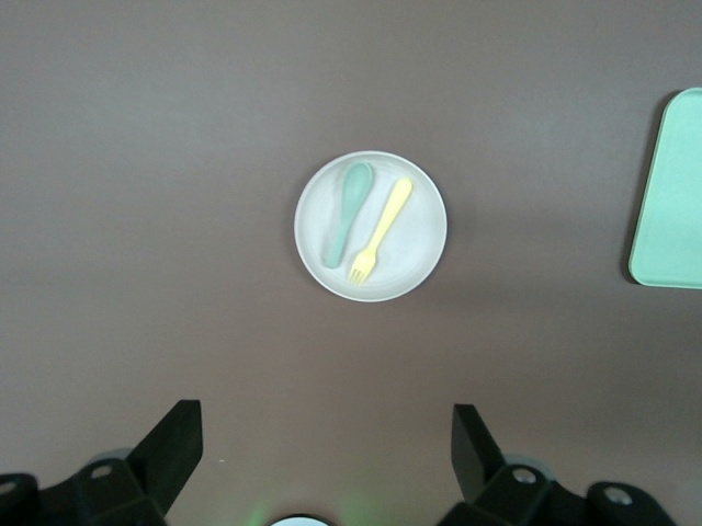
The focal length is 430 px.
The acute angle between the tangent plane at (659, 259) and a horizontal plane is 2 degrees.
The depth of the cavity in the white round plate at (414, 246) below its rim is 0.014 m.
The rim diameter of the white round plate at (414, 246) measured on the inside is 0.184 m.
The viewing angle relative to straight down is 13 degrees.
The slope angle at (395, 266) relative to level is 5 degrees.
